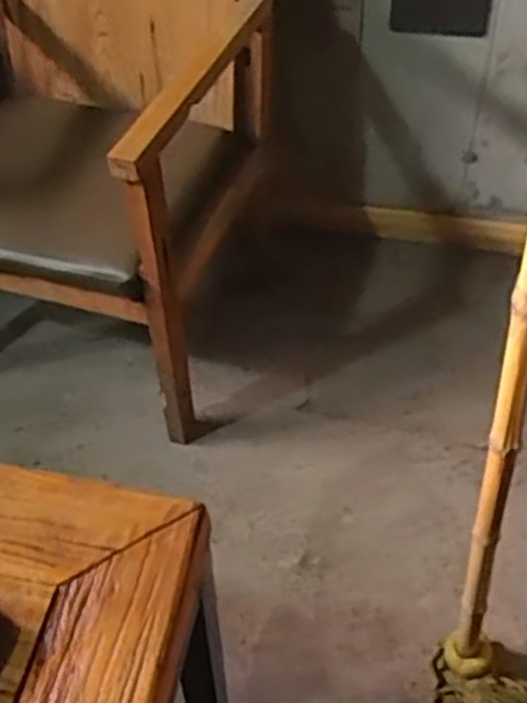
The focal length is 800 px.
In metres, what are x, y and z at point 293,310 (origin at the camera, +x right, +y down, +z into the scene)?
(0.078, -0.109, 2.084)

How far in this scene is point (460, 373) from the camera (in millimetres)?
1626

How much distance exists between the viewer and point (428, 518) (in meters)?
1.397

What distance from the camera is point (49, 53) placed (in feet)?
5.078

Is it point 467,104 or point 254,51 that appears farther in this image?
point 467,104

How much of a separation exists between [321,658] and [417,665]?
146mm

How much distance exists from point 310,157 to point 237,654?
110.0 centimetres

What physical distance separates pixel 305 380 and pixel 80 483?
3.463 ft

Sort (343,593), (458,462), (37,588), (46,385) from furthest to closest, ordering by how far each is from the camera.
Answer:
(46,385) → (458,462) → (343,593) → (37,588)

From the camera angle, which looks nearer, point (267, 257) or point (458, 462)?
point (458, 462)

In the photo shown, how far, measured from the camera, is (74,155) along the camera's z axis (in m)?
1.543

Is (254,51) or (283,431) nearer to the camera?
(254,51)

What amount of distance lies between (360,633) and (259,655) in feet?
0.542

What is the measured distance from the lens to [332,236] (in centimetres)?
202.4

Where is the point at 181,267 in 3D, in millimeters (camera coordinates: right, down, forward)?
(-144, -148, 1386)

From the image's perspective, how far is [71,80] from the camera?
1.582m

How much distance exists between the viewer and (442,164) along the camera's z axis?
1.770m

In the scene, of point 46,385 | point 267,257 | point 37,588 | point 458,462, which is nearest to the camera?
point 37,588

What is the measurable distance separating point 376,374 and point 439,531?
0.383 metres

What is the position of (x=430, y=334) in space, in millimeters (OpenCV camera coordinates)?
(356, -38, 1724)

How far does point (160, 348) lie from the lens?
1.392m

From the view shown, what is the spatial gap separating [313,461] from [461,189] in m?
0.734

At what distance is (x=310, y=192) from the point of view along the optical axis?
1897mm
